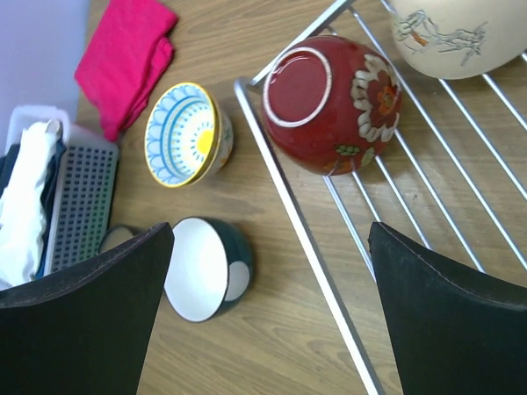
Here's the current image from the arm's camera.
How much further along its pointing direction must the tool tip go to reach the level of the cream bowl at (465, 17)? 12.6 cm ahead.
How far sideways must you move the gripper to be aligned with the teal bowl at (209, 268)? 7.4 cm to the left, more or less.
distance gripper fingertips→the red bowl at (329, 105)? Something like 12.1 cm.
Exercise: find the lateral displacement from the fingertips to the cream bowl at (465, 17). Roughly 11.6 cm to the right for the cream bowl at (465, 17).
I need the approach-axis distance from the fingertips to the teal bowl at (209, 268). 9.3 cm along the approach axis.
